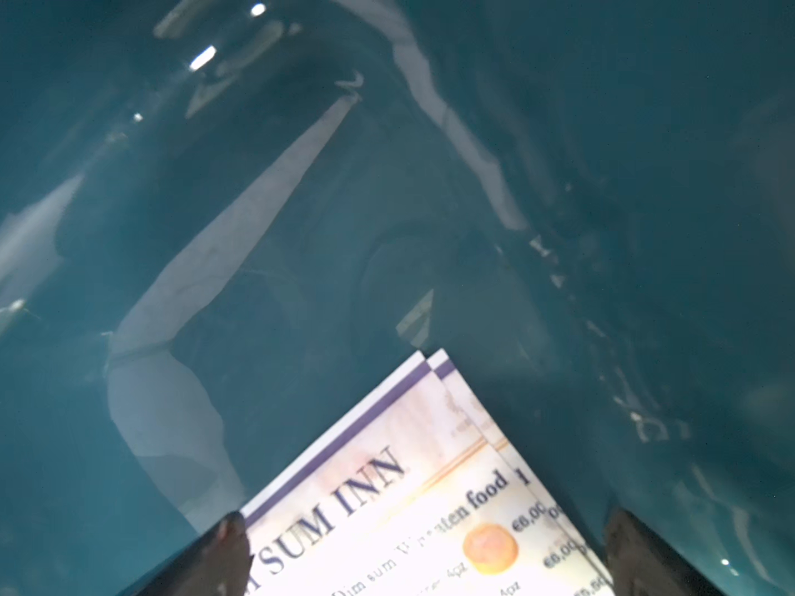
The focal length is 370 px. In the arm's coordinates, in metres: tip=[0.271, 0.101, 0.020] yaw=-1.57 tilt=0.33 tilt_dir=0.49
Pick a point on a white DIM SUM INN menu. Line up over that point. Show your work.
White DIM SUM INN menu: pixel (424, 558)
Spot straight below the gripper: (435, 500)
Gap right in the image ~ -0.004 m
Gap up in the image ~ -0.019 m
Image right, in the arm's axes = (cos(yaw), sin(yaw)) = (cos(-1.57), sin(-1.57)) = (0.001, -1.000)
Image up, in the arm's axes = (-sin(yaw), cos(yaw)) = (1.000, 0.001)
Move = gap right * image right + gap up * image up = -0.004 * (0.001, -1.000) + (-0.019) * (1.000, 0.001) = (-0.019, 0.004) m
New position = tip + move = (0.271, 0.101) + (-0.019, 0.004) = (0.252, 0.105) m
Distance to move = sqrt((-0.019)**2 + 0.004**2) = 0.019 m
Lined up to begin with (within 0.02 m)? 0.019 < 0.02, so yes
